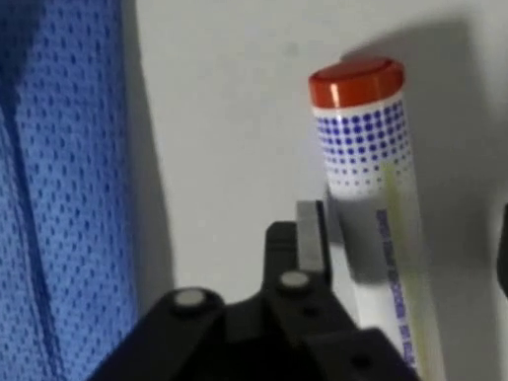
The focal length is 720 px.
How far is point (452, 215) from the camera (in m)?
0.180
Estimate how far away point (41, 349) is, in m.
0.193
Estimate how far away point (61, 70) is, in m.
0.167
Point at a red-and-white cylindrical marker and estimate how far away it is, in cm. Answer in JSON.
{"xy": [355, 87], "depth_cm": 15.0}
